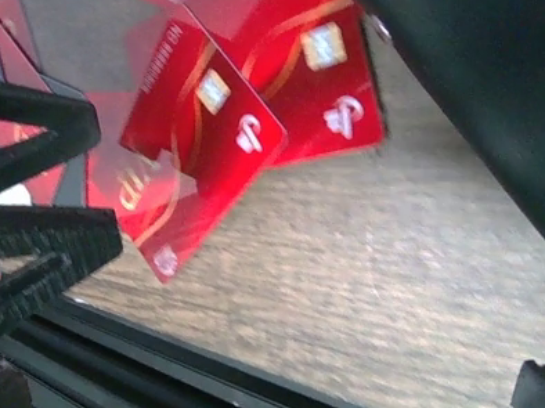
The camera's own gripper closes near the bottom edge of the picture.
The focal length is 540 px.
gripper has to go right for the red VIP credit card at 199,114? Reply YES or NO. NO.
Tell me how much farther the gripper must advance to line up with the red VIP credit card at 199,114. 9.0 cm more.
